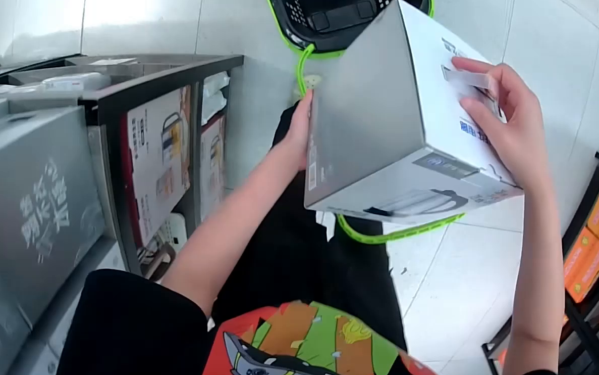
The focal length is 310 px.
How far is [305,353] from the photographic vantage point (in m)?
0.249

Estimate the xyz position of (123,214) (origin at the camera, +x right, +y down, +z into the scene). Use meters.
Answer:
(-0.281, 0.040, 0.436)

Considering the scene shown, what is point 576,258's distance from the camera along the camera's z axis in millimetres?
1210

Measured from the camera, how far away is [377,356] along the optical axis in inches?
10.86

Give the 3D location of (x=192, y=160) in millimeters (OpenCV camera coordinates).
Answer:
(-272, -71, 756)

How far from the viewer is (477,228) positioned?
1.352 metres

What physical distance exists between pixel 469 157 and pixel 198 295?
302 mm

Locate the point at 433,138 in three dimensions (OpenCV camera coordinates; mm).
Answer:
(99, -37, 214)

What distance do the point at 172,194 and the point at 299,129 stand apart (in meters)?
0.384

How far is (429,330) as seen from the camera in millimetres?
1787

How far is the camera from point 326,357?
0.828 ft

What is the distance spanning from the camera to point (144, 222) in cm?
53.3

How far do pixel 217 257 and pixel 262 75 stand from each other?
92.2 centimetres

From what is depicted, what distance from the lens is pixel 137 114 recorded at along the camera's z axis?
451 millimetres

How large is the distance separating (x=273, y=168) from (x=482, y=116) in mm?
263

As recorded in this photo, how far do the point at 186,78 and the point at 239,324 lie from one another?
0.549 meters

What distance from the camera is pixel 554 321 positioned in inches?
9.18
